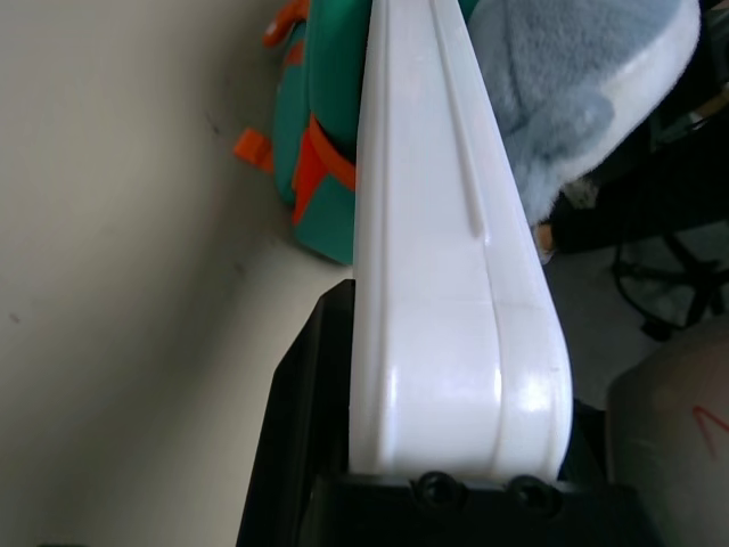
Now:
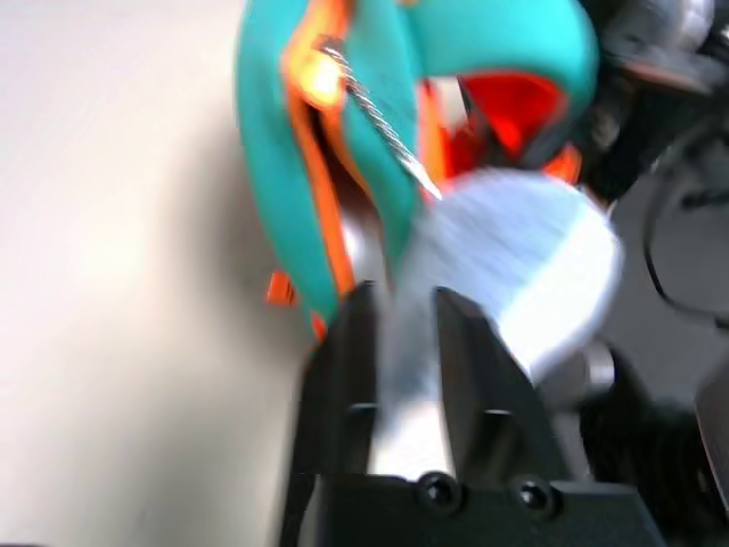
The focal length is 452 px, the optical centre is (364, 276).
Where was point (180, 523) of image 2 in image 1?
[70, 357]
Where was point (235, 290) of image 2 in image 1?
[209, 140]
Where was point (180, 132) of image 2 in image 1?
out of view
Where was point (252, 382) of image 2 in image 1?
[199, 237]
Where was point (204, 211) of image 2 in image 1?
[199, 50]
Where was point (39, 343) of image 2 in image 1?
out of view
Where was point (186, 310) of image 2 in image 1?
[147, 140]
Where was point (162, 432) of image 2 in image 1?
[78, 255]
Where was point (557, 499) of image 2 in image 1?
on the gripper
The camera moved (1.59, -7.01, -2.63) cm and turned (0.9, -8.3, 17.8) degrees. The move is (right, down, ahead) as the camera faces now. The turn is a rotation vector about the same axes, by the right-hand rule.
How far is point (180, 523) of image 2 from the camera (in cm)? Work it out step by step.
Same point in image 1: (70, 357)
Lens distortion: small
Corrected for the turn = (70, 357) rotated by (-0.9, 8.3, -17.8) degrees = (190, 429)
Parallax in y = 429 - 523 = -94 px
Pixels from centre = 429 - 276 = 153 px
Depth = (focal length * move down - pixels from centre * move ahead) / parallax = (452 * (-7.01) - 153 * (-2.63)) / (-94) = (-3168.52 - (-402.39)) / (-94) = -2766.13 / (-94) = 29.4 cm
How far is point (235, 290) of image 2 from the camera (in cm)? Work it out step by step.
Same point in image 1: (209, 140)
Lens distortion: small
Corrected for the turn = (209, 140) rotated by (-0.9, 8.3, -17.8) degrees = (248, 195)
Parallax in y = 195 - 290 = -95 px
Pixels from centre = 195 - 276 = -81 px
Depth = (focal length * move down - pixels from centre * move ahead) / parallax = (452 * (-7.01) - (-81) * (-2.63)) / (-95) = (-3168.52 - 213.03) / (-95) = -3381.55 / (-95) = 35.6 cm
